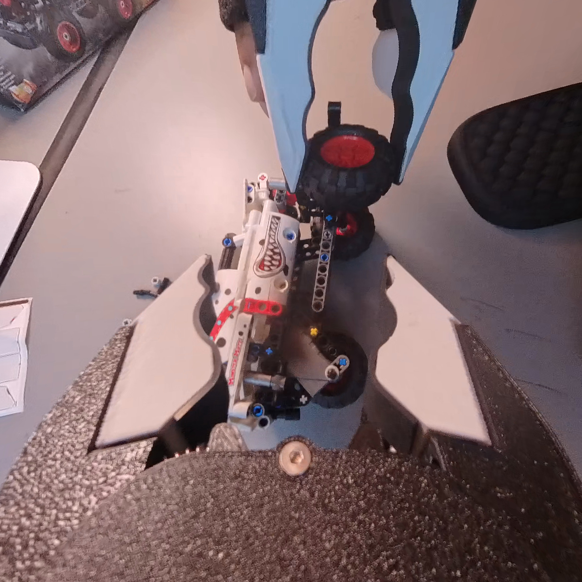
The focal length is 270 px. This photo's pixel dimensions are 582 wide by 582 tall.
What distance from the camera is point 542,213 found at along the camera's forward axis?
0.218 m

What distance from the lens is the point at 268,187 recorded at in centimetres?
18.7

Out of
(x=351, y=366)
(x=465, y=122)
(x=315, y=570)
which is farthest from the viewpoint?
(x=465, y=122)

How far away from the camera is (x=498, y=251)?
0.231 m

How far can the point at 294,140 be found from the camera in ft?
0.449

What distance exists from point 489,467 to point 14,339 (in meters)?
0.368

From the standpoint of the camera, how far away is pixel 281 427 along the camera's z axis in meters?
0.220

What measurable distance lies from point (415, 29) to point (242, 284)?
149 millimetres

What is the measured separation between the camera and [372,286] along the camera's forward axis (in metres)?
0.239

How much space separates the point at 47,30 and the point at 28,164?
0.159 m

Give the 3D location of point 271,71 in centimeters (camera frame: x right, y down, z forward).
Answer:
(-0.8, -9.6, 11.8)

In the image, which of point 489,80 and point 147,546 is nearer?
point 147,546

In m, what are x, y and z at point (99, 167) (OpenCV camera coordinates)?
(-0.217, -0.141, 0.320)

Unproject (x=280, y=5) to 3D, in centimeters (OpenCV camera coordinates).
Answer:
(-0.4, -11.2, 10.6)

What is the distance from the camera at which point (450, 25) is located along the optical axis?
4.59 inches

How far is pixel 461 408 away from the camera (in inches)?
2.52

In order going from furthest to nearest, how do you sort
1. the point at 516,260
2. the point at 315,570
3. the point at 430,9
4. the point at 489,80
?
the point at 489,80, the point at 516,260, the point at 430,9, the point at 315,570

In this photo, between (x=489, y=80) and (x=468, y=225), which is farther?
(x=489, y=80)

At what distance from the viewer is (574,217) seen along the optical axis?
0.723ft

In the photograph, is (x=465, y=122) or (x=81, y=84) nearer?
(x=465, y=122)

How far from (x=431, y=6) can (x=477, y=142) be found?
0.171m

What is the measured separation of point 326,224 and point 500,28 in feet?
1.162

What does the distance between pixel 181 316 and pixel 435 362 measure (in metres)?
0.081
